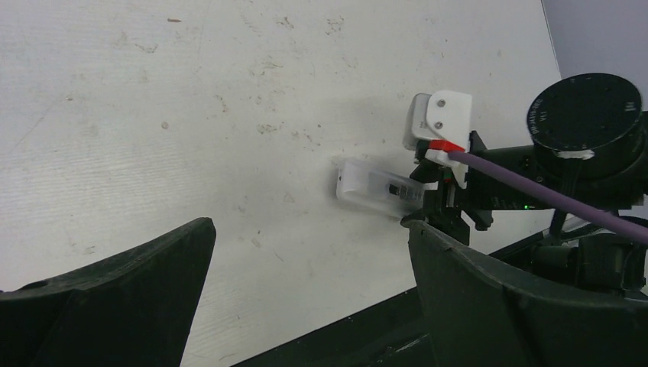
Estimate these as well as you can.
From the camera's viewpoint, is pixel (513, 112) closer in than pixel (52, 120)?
no

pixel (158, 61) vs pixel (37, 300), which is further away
pixel (158, 61)

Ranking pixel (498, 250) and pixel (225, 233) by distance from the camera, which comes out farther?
pixel (498, 250)

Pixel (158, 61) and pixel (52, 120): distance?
4.1 inches

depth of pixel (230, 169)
13.3 inches

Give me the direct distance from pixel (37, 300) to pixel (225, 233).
10.8 inches

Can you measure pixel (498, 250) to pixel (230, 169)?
16.7 inches

